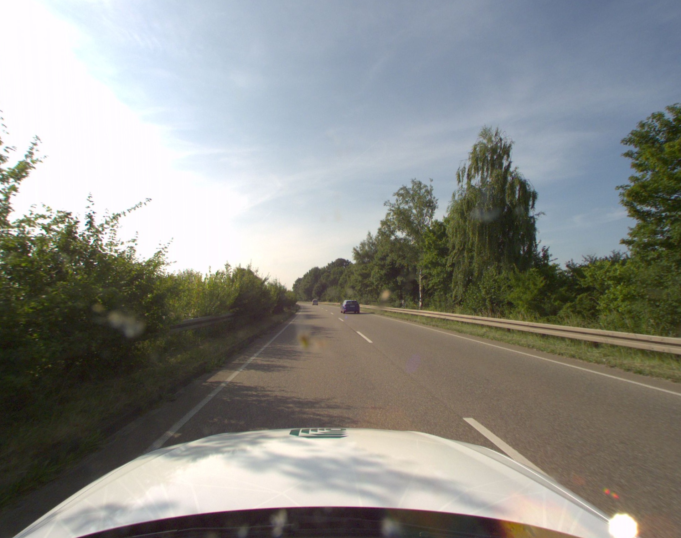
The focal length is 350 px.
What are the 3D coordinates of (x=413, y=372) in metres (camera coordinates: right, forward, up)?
(1.46, 7.04, -2.10)

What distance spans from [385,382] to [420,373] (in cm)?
107

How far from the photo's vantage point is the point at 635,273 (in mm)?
13020

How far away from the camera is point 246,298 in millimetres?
15258

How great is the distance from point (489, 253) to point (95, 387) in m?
21.3

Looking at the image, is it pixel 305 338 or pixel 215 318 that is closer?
pixel 215 318

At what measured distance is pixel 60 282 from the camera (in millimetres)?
4179

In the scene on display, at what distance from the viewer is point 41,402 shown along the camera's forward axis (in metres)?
3.78

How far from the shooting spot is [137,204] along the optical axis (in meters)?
4.88

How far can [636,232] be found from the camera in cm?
1172

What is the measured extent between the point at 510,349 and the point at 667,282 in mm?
4134

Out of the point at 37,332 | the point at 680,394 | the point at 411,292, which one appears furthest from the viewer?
the point at 411,292

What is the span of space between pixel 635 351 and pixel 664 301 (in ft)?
11.0

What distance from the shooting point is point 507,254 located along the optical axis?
2101cm

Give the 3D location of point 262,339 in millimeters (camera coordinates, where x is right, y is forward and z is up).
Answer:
(-3182, 13506, -2794)

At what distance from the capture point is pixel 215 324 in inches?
465

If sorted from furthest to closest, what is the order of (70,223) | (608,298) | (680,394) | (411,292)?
(411,292), (608,298), (680,394), (70,223)

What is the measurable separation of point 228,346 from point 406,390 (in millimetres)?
5931

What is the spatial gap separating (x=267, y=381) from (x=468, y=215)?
18.8m

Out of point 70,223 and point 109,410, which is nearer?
point 109,410

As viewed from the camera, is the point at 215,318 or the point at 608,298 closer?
the point at 215,318

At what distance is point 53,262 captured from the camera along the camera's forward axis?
4581mm

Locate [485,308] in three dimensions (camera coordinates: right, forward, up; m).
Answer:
(8.15, 20.22, -2.30)
